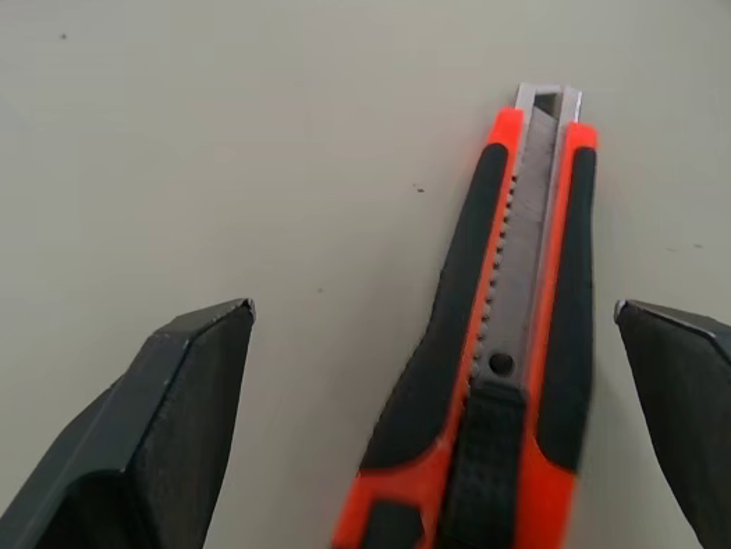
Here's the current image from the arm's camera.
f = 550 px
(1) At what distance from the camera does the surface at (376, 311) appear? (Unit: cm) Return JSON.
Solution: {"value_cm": 12.5}
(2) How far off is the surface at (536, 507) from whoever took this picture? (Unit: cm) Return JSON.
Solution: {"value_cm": 8.3}
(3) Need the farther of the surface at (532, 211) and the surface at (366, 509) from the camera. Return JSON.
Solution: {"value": "surface at (532, 211)"}
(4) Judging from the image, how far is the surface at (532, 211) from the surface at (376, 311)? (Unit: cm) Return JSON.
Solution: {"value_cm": 4.1}
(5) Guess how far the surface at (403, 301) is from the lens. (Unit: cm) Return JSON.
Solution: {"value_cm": 12.7}
